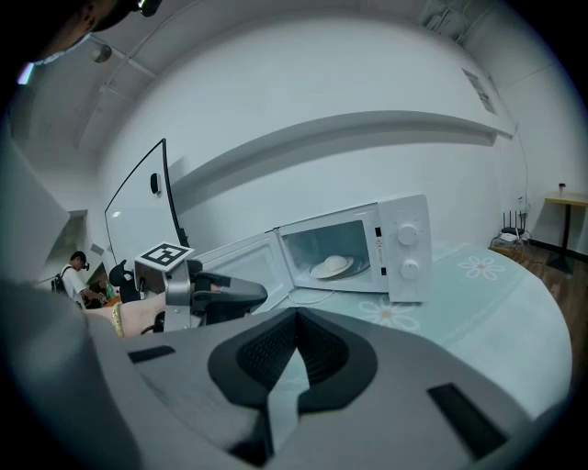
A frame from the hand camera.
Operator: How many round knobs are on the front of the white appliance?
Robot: There are two round knobs on the front of the appliance.
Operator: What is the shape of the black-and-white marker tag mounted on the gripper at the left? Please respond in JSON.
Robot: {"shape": "square"}
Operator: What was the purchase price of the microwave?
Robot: The photo cannot tell.
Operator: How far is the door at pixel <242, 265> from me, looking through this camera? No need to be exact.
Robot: ~401 millimetres
